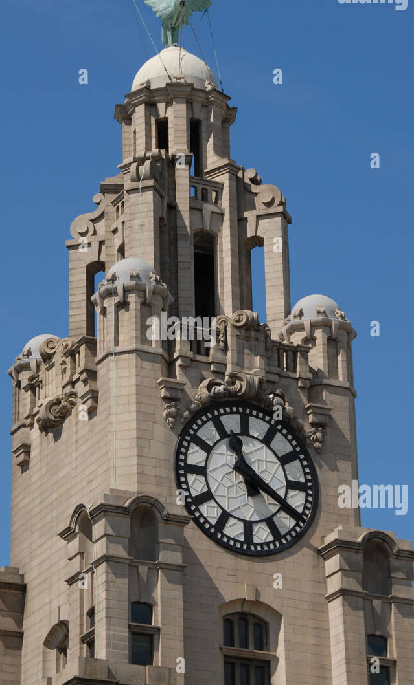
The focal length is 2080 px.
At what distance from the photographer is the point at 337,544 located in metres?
57.1

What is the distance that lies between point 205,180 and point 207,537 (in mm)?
12636

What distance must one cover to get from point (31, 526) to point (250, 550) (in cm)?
761

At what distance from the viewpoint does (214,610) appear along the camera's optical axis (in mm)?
55699

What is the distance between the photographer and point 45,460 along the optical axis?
6114 cm

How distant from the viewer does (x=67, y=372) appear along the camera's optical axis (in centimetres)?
6079

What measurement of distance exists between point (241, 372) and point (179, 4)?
14113 mm

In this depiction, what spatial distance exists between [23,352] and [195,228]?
6554mm

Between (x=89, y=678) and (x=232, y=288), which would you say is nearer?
(x=89, y=678)

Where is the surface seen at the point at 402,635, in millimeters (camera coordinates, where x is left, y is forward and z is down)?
(-5349, 56974, 8050)

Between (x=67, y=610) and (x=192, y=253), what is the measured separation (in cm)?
1181

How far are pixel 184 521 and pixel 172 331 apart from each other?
6.35 meters

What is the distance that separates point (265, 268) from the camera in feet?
208

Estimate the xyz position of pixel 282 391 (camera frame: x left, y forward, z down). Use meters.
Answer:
(-2.15, 59.46, 1.41)

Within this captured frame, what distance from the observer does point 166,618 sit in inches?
2125

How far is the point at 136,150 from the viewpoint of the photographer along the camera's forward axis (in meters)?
64.4

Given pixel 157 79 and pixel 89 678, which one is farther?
pixel 157 79

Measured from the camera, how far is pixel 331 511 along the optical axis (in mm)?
58729

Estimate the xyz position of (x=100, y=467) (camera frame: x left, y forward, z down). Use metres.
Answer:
(2.94, 57.35, 3.46)

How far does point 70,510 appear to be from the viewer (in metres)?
58.8
